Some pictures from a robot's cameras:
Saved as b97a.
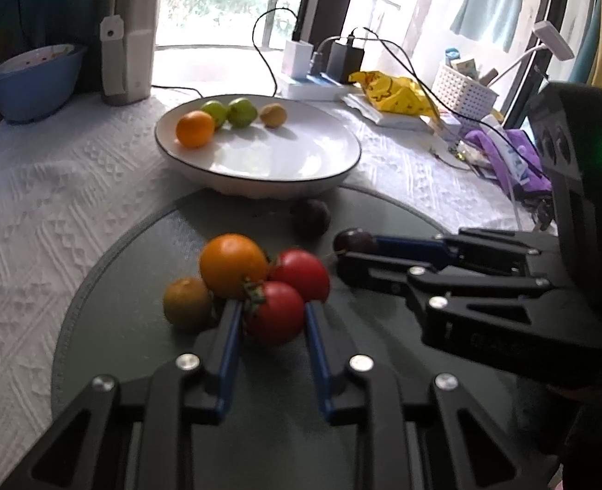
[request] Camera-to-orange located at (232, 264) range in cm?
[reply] 12.1 centimetres
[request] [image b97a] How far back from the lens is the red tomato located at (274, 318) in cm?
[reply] 10.8 centimetres
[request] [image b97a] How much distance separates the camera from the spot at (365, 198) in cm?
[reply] 23.8 centimetres
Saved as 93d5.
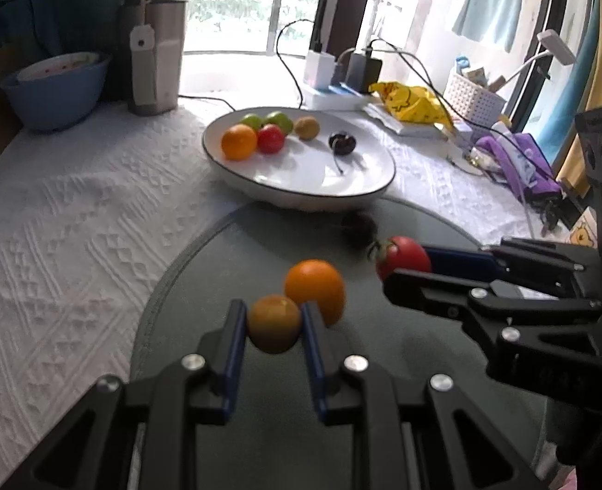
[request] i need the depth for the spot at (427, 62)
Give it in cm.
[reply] 168.5 centimetres
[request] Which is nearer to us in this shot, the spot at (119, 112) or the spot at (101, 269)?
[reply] The spot at (101, 269)
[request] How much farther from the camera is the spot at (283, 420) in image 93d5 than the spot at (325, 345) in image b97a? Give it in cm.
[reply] 2.9 centimetres
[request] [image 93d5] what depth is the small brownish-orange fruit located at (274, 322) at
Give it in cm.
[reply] 10.7 centimetres
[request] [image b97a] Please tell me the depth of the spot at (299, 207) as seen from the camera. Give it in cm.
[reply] 17.8 centimetres
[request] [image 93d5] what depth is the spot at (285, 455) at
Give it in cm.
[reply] 10.7 centimetres
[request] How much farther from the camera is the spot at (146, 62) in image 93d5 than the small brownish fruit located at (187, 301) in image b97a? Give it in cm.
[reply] 11.6 centimetres
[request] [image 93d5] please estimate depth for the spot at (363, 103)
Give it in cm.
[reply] 41.3 centimetres
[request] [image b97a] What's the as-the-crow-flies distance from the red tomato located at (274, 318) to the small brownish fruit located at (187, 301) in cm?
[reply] 4.0 centimetres
